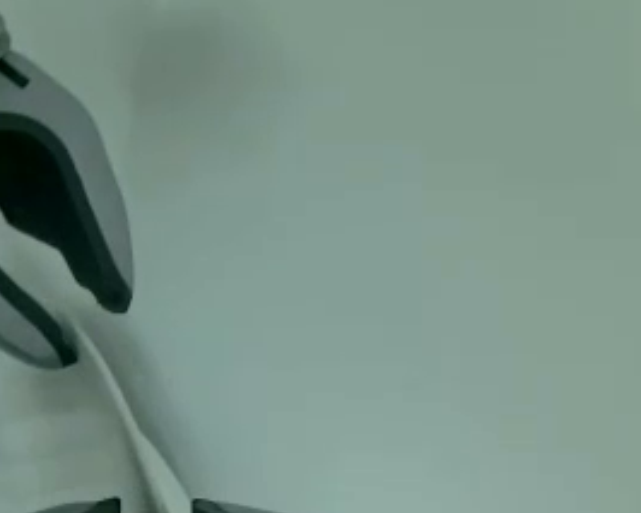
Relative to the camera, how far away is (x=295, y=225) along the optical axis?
1.433 ft

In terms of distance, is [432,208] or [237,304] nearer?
[432,208]

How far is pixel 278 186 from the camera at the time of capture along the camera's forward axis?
448 millimetres

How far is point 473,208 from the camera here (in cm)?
33.4

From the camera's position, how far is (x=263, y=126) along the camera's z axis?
45.7 centimetres

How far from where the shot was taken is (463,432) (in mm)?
331

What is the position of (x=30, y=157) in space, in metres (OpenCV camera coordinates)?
(-0.104, -0.044, 0.109)

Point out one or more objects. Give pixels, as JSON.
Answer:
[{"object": "lid", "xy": [102, 441]}]

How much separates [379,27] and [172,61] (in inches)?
13.43

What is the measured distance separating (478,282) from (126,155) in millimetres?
600

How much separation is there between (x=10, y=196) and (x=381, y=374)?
0.358 m

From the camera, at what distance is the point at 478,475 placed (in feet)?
1.045

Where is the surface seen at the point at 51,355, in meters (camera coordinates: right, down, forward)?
(-0.091, 0.033, 0.099)

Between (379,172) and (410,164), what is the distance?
1.24 inches

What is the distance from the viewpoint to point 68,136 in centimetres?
11.3

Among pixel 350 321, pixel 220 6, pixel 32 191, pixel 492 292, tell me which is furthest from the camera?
pixel 220 6

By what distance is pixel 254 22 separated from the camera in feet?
1.486

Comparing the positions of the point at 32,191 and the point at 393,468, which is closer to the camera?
the point at 32,191
